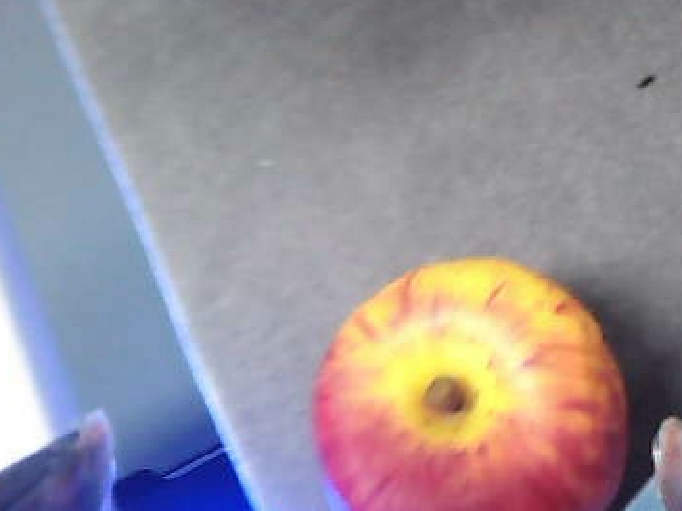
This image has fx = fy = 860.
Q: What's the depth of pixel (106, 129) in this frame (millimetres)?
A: Along the camera's viewing axis, pixel (106, 129) is 286 mm out.
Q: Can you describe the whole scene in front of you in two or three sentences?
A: A red and yellow apple, seen from above with its stem end facing me, sits on a plain grey surface. The tips of my gripper show at the lower left and lower right edges. Along the left is a blue-grey area with a bright edge, and a small dark speck lies on the surface at the upper right.
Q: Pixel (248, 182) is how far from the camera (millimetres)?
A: From where the picture was taken, pixel (248, 182) is about 269 mm away.
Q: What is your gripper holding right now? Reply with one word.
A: Nothing
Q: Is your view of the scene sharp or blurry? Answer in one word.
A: Blurry
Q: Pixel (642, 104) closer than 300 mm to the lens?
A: yes
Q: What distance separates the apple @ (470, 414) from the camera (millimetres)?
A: In this image, the depth of the apple @ (470, 414) is roughly 176 mm.
